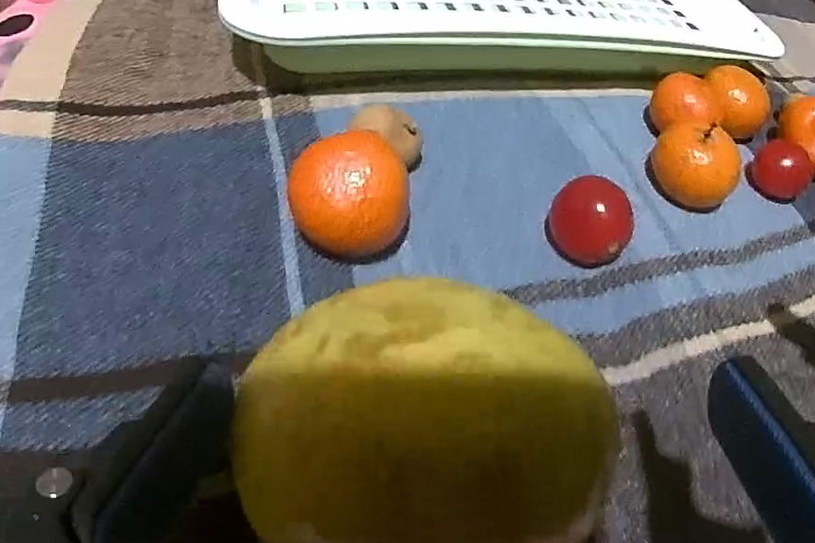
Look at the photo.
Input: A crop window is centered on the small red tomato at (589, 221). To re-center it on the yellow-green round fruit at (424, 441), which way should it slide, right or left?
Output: Left.
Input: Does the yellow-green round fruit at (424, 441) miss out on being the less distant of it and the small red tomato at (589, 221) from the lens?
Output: No.
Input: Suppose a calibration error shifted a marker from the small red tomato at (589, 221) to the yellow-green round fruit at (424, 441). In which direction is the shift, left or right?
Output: Left.
